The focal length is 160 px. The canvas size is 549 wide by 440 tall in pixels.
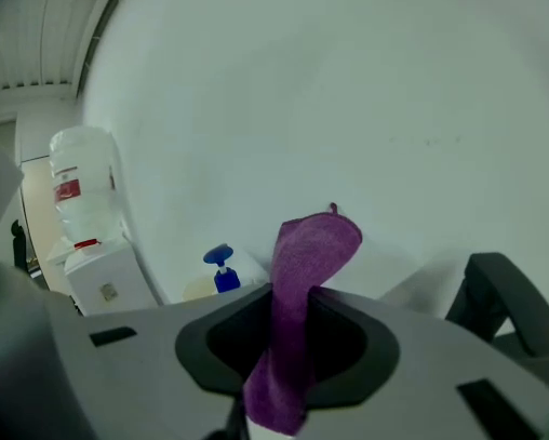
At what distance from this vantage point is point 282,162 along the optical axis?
0.608ft

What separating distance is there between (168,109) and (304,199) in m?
0.32

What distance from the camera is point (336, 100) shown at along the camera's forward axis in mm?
135

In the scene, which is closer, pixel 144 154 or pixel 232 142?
pixel 232 142

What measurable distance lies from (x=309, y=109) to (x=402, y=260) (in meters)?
0.20

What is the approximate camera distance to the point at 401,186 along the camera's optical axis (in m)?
0.14

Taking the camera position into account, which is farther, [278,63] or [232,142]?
[232,142]

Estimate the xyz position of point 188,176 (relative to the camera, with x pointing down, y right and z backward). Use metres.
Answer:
(-0.075, -0.156, -0.271)

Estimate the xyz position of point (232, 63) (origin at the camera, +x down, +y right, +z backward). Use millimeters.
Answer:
(-217, -63, -168)

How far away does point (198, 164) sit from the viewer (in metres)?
0.25

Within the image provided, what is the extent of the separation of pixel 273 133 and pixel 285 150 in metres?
0.03

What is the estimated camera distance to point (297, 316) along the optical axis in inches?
3.69

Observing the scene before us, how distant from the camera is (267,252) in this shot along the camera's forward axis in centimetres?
24.2

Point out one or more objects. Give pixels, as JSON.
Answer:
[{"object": "cloth", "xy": [315, 243]}]

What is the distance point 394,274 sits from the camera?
0.546 ft

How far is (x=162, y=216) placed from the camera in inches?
14.32

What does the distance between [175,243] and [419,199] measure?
46.4 cm

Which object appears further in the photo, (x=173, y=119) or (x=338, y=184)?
(x=173, y=119)
